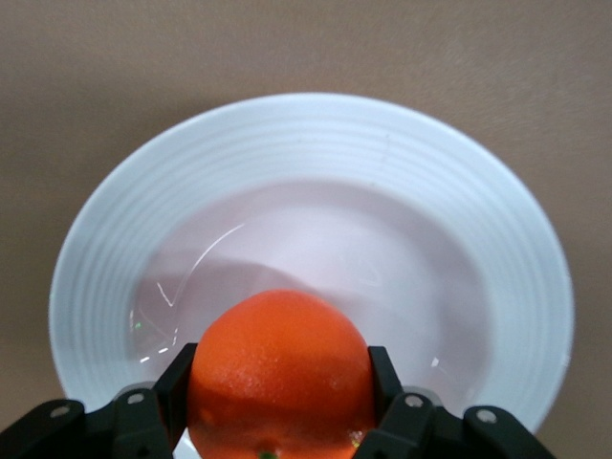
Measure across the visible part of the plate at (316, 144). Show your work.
True size ≈ 19.7 cm
Edges: (63, 245), (567, 269)
Apparent size = √((567 − 63)² + (269 − 245)²) = 505 px
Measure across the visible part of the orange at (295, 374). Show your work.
True size ≈ 6.2 cm
Edges: (190, 374), (371, 374)
Apparent size = 371 − 190 = 181 px
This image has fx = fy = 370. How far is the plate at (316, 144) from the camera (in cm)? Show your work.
Depth = focal length × true size / apparent size = 370 × 19.7 / 505 = 14.4 cm
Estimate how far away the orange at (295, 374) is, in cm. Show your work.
Depth = focal length × true size / apparent size = 370 × 6.2 / 181 = 12.7 cm
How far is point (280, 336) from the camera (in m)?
0.125
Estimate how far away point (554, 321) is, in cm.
15.3
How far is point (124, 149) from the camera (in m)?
0.159
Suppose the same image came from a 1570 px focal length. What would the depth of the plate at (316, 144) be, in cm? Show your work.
Depth = focal length × true size / apparent size = 1570 × 19.7 / 505 = 61.2 cm
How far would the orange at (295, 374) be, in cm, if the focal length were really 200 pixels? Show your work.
Depth = focal length × true size / apparent size = 200 × 6.2 / 181 = 6.9 cm
